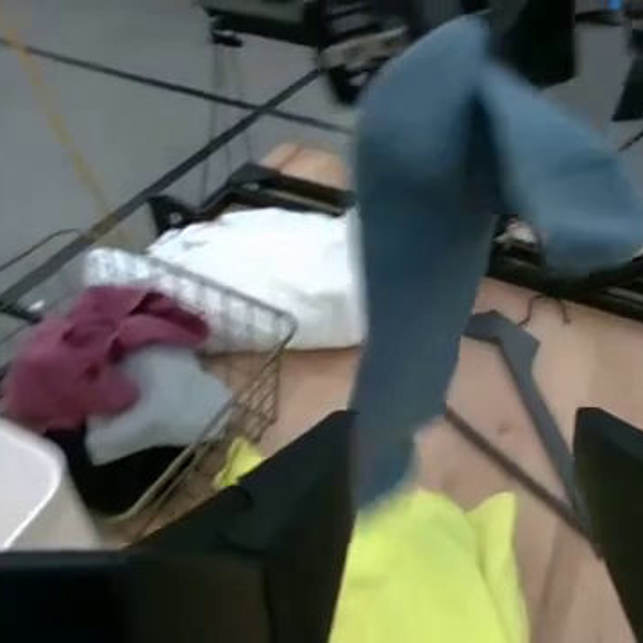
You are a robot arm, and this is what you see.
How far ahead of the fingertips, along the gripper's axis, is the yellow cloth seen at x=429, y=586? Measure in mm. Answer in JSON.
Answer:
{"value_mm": 221}
